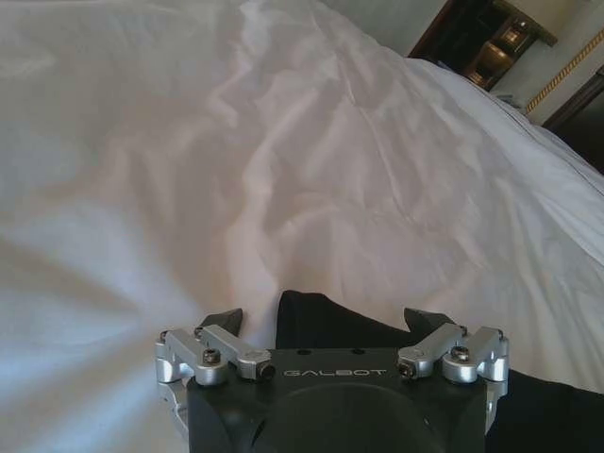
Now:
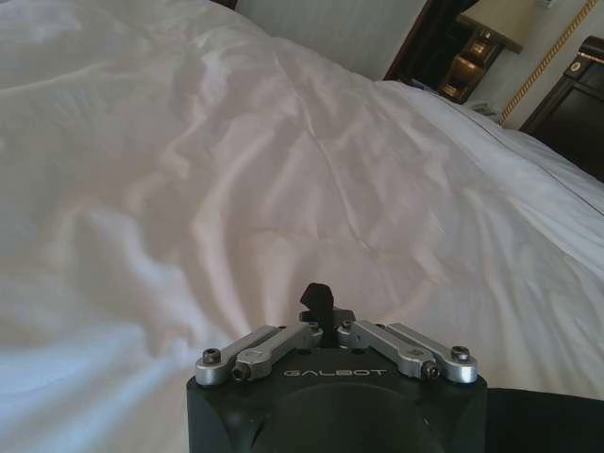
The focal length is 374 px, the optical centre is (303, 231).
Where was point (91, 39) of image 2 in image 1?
out of view
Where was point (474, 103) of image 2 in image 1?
[498, 93]
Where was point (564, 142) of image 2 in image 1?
[586, 143]
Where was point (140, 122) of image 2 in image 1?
[185, 61]
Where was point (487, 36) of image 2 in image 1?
[522, 24]
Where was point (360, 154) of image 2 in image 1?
[398, 128]
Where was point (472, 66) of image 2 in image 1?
[502, 54]
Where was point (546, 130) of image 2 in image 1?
[569, 130]
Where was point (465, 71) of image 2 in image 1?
[494, 59]
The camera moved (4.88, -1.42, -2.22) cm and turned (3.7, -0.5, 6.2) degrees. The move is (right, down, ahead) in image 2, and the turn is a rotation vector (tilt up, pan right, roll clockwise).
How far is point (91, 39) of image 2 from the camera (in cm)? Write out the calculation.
Same point in image 1: out of view, so can't triangulate
Depth by eye ≈ 51.5 cm
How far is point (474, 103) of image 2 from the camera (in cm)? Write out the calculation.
Same point in image 1: (498, 93)
Lens distortion: small
Corrected for the turn = (498, 93) rotated by (-3.7, 0.5, -6.2) degrees = (483, 99)
Parallax in x = 483 − 474 = 9 px, too small to triangulate
Depth by eye ≈ 222.4 cm
